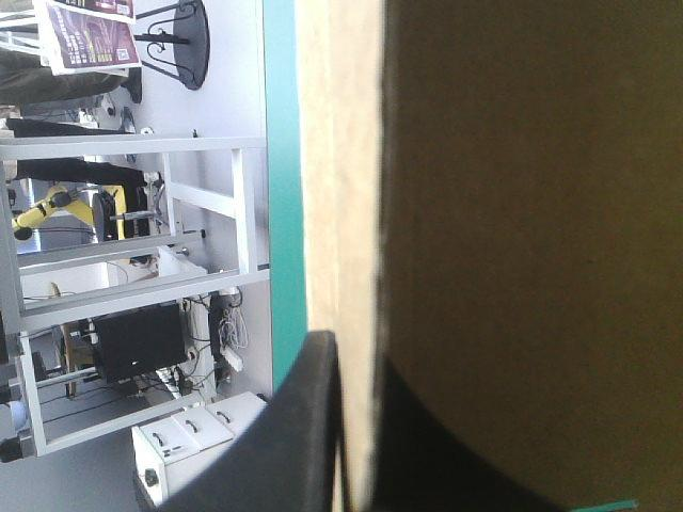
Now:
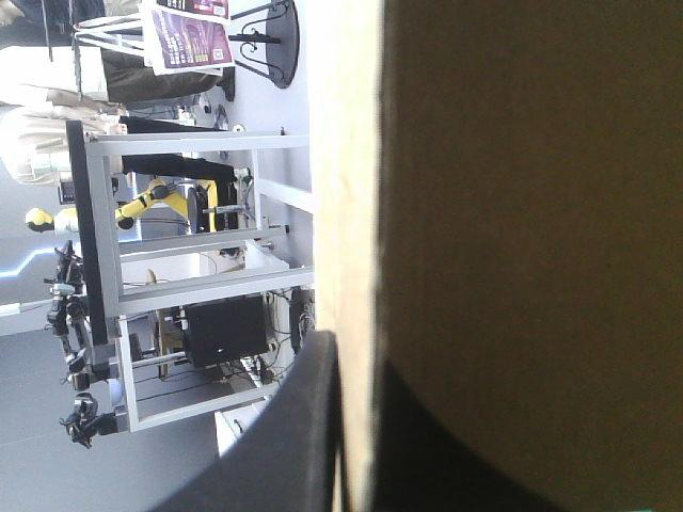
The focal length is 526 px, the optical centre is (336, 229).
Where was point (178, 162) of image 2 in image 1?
[81, 167]
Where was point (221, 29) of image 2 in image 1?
[125, 28]
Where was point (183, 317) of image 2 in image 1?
[91, 330]
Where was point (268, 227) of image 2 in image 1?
[182, 233]
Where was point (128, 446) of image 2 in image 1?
[34, 471]
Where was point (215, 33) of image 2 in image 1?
[118, 32]
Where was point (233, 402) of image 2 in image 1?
[150, 416]
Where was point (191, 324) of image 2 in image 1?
[101, 338]
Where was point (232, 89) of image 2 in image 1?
[138, 90]
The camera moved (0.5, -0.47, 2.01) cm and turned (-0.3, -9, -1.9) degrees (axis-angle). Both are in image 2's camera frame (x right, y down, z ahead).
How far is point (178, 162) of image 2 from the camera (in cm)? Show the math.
Match in image 1: (81, 167)
Lens distortion: small
Corrected for the turn = (81, 167) rotated by (0.3, 9, 1.9) degrees = (178, 161)
Parallax in y = 161 − 162 = -1 px, too small to triangulate
Depth by eye ≈ 314.0 cm
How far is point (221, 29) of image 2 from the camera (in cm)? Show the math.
Match in image 1: (125, 28)
Lens distortion: small
Corrected for the turn = (125, 28) rotated by (0.3, 9, 1.9) degrees = (222, 29)
Parallax in x = 222 − 221 = 1 px, too small to triangulate
Depth by eye ≈ 238.7 cm
